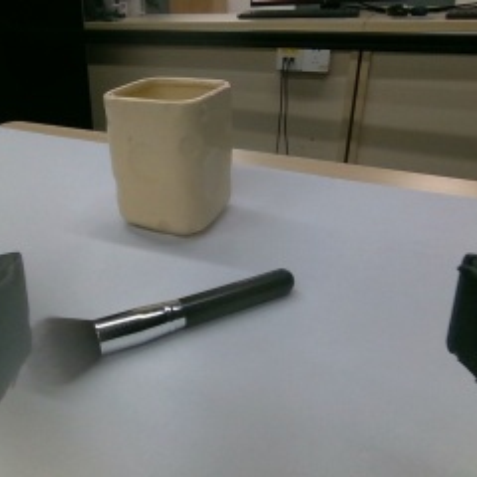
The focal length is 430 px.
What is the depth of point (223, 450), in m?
0.190
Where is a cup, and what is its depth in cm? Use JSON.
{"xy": [167, 114], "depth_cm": 29.6}
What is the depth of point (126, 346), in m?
0.240
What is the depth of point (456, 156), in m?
1.392
